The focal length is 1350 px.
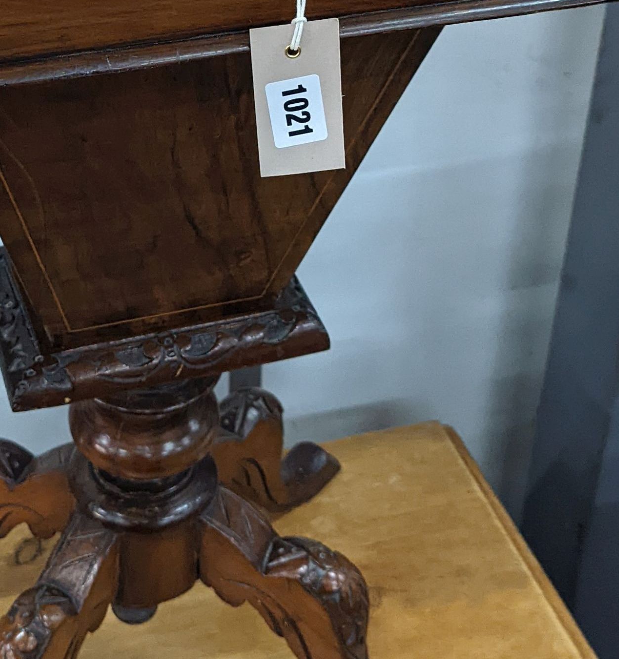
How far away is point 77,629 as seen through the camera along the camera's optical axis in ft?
3.32

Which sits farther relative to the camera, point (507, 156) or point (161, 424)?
point (507, 156)

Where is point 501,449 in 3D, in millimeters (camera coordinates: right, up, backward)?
(256, -160, -1852)

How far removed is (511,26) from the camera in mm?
1418

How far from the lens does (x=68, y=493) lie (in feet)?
3.68

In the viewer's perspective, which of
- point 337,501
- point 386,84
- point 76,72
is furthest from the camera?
point 337,501

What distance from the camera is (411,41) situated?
786 millimetres

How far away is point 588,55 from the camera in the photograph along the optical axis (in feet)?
4.88

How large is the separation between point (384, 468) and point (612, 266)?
1.03 ft

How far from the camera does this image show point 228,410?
50.5 inches

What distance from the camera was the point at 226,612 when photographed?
1.27 meters

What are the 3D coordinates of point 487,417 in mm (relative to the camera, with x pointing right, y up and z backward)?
(232, -115, -1805)

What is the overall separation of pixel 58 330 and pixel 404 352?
0.85m

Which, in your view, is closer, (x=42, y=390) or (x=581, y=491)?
(x=42, y=390)

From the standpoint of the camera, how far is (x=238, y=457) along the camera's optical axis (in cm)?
127

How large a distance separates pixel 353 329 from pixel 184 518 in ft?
2.06

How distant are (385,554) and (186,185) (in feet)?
2.06

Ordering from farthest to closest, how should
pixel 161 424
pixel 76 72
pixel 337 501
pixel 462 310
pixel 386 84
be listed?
pixel 462 310
pixel 337 501
pixel 161 424
pixel 386 84
pixel 76 72

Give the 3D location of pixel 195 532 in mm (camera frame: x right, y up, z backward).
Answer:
(-89, -159, -1054)

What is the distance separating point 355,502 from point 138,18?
81 cm

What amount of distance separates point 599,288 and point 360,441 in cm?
30

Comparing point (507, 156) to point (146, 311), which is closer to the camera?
point (146, 311)

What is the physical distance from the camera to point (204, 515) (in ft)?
3.45
